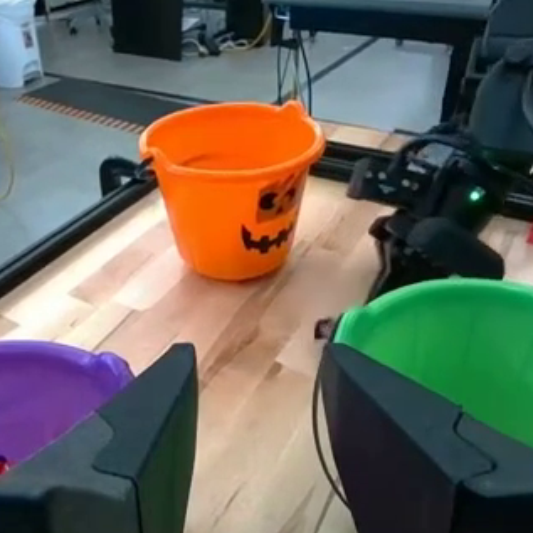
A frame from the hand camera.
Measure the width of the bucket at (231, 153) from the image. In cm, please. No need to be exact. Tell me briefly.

14 cm or so.

